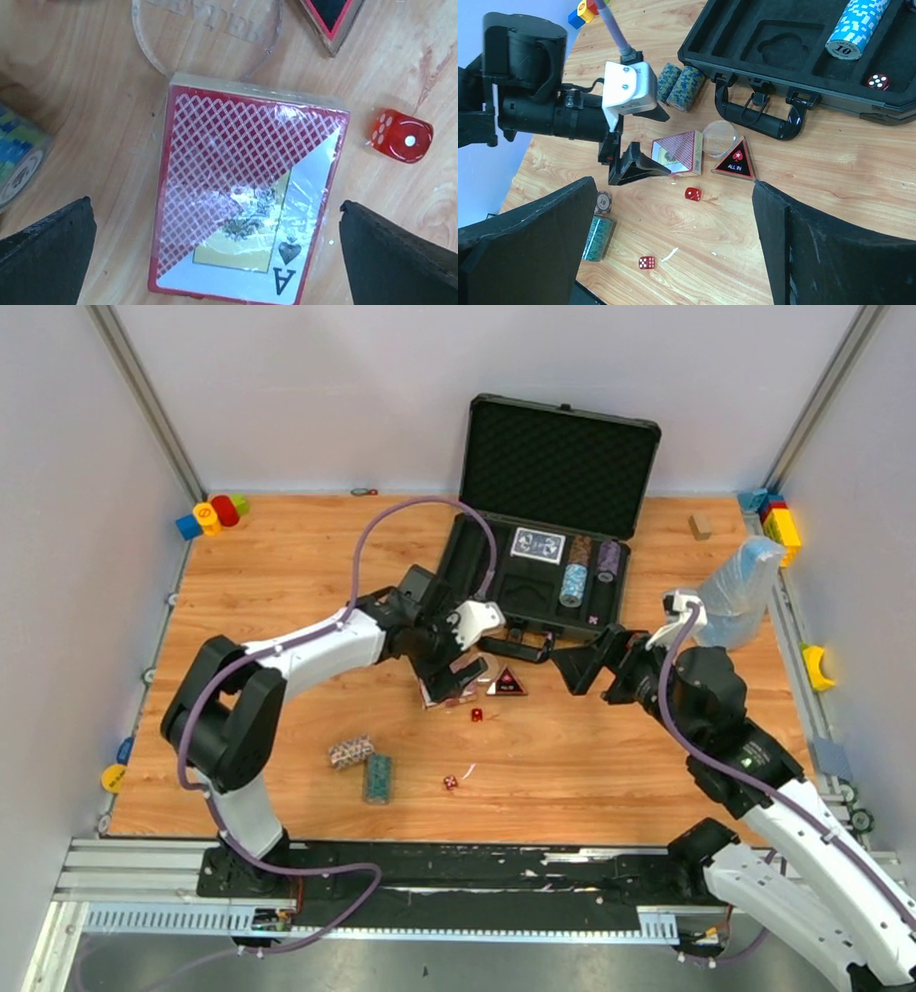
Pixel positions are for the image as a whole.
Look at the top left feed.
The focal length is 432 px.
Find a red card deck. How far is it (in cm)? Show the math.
Pixel: (247, 192)
Opposite edges: (159, 181), (324, 206)
Size in the image = √((324 − 159)² + (206 − 181)²) = 167 px
Actual size ≈ 6.3 cm
Distance = focal length × actual size / size in the image = 432 × 6.3 / 167 = 16.3 cm
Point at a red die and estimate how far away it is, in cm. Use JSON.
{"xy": [400, 134], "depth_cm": 16.5}
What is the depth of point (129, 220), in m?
0.196
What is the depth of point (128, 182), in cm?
19.1
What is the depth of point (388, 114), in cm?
17.1
